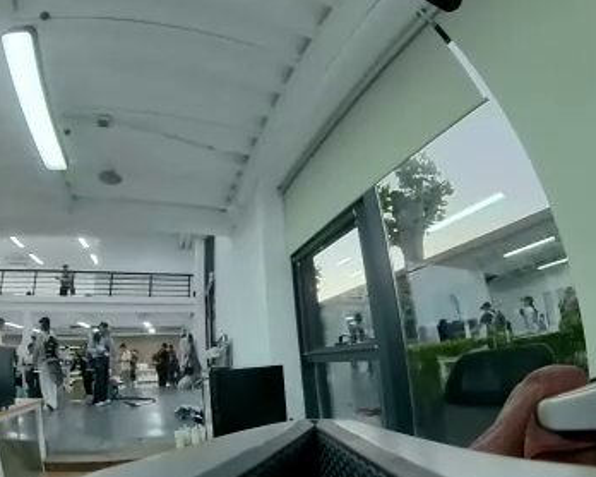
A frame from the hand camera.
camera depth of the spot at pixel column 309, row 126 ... 1.87 m
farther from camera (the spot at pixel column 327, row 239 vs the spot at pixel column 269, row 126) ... the spot at pixel column 269, row 126
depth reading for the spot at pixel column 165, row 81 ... 1.70 m
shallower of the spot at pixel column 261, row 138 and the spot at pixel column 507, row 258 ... the spot at pixel column 507, row 258
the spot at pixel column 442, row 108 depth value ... 1.03 m
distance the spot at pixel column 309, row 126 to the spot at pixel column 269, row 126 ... 0.44 m
